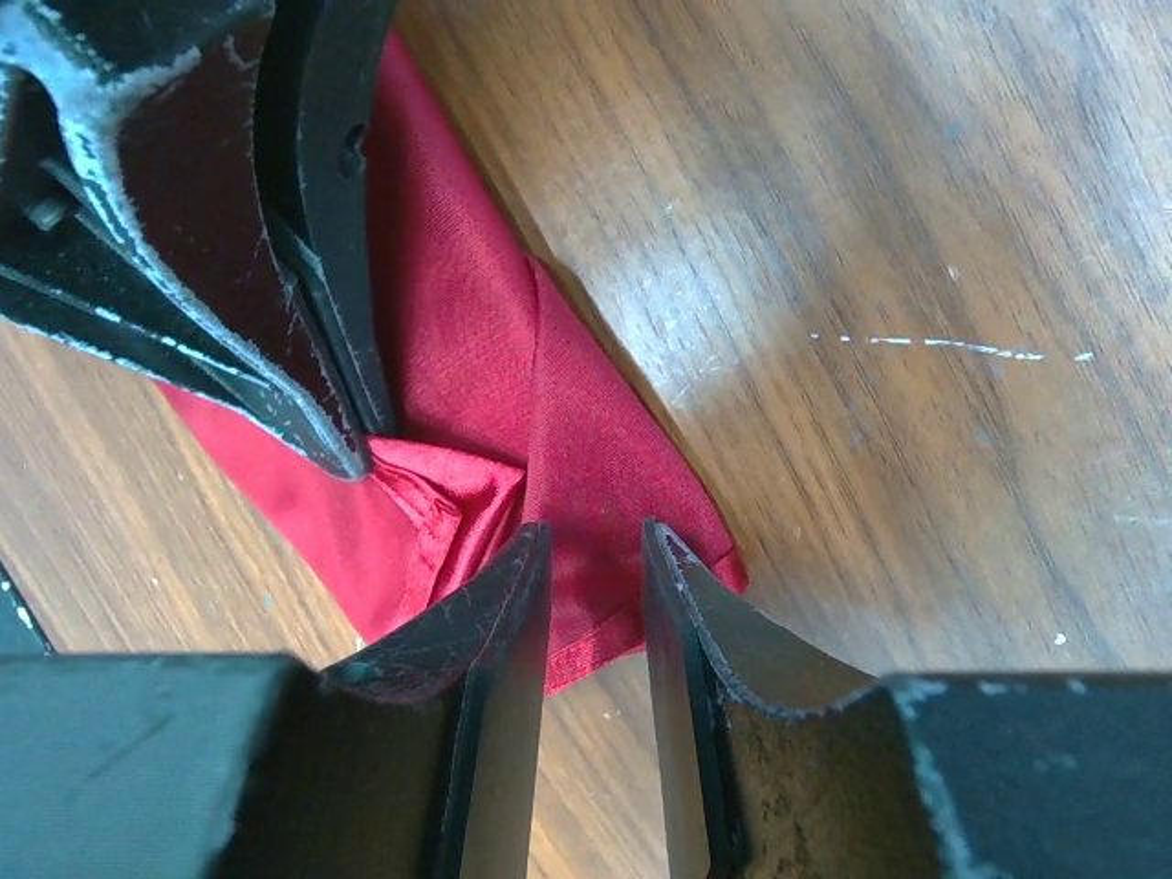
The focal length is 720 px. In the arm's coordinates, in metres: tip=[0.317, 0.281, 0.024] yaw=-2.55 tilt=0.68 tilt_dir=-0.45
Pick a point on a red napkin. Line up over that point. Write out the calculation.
Red napkin: pixel (526, 429)
Spot straight below the gripper: (603, 527)
Gap right in the image ≈ -0.020 m
Gap up in the image ≈ 0.019 m
Image right, in the arm's axes = (cos(yaw), sin(yaw)) = (cos(-2.55), sin(-2.55)) = (-0.830, -0.558)
Image up, in the arm's axes = (-sin(yaw), cos(yaw)) = (0.558, -0.830)
Move = gap right · image right + gap up · image up = -0.020 · (-0.830, -0.558) + 0.019 · (0.558, -0.830) = (0.027, -0.005) m
Goal = tip + move = (0.317, 0.281) + (0.027, -0.005) = (0.344, 0.276) m
Length of the move = √(0.027² + (-0.005)²) = 0.027 m
Lined up before moving (within 0.02 m)? 0.027 ≥ 0.02, so no
